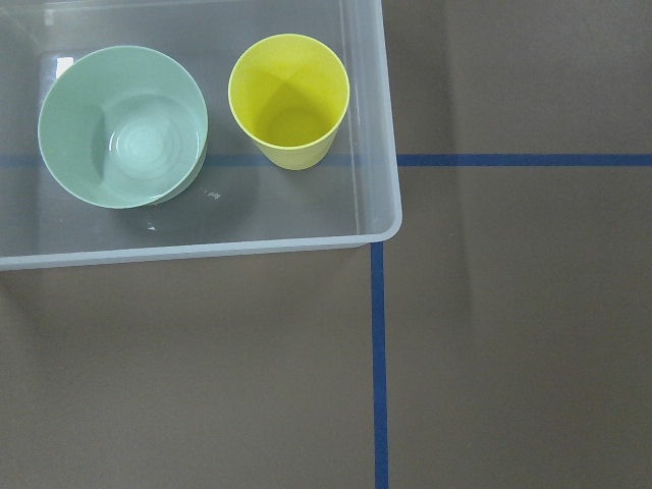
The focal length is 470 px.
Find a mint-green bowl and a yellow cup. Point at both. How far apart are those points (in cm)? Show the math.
Mint-green bowl: pixel (123, 125), depth: about 38.2 cm
Yellow cup: pixel (289, 100), depth: about 37.2 cm
Gap across the image: about 13.6 cm
Depth gap = 38.2 - 37.2 = 1.0 cm
Distance = sqrt(gap across the image^2 + depth gap^2) = sqrt(13.6^2 + 1.0^2) = 13.6 cm
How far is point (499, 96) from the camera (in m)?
0.39
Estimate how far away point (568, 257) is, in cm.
37.4
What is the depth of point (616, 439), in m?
0.36
